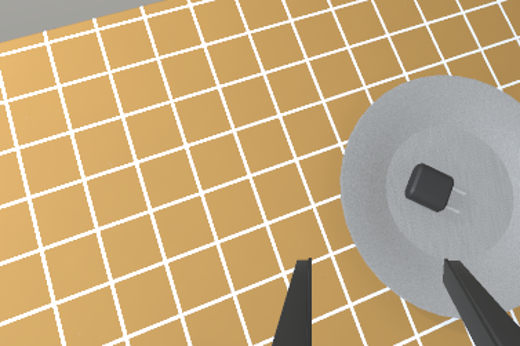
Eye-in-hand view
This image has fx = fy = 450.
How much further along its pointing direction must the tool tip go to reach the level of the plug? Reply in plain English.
Only counting the approach direction, the plug is forward of the fingertip plane by 11.8 inches.

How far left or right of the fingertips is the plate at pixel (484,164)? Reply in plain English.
To line the gripper up with the plate, it needs to move 6.3 inches to the right.

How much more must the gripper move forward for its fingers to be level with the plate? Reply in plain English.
The axial distance from the jaws to the plate is 13.4 inches.

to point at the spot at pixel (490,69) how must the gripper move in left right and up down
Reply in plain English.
Aligning the claw with the spot at pixel (490,69) in the gripper's frame takes 7.1 inches to the right and 0.5 inches up.

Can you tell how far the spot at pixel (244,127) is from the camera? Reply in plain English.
The camera sees the spot at pixel (244,127) at a depth of 17.6 inches.

